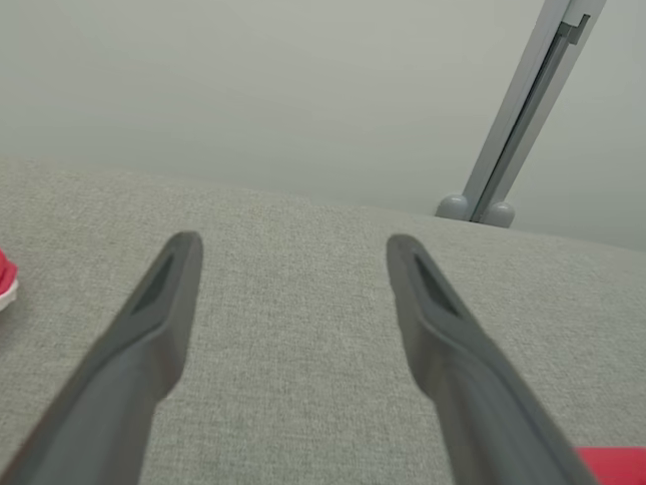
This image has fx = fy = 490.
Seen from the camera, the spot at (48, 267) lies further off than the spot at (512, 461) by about 198 millimeters.
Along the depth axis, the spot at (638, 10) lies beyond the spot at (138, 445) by 484 millimeters.
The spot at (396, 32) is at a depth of 567 millimeters.
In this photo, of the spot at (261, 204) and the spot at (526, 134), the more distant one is the spot at (526, 134).
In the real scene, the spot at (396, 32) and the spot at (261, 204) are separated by 325 millimeters, point to point.
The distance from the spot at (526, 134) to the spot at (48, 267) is 599 millimeters.
